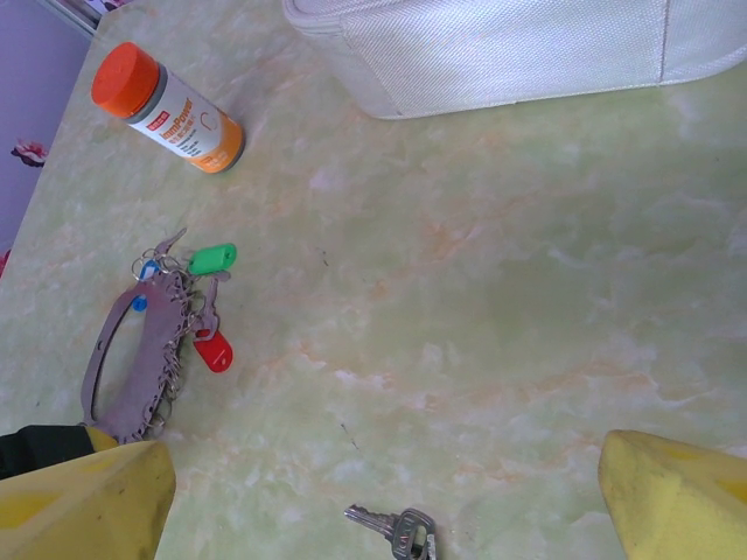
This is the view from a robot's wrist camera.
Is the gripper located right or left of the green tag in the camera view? right
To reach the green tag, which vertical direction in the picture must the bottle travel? down
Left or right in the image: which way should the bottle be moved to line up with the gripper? right
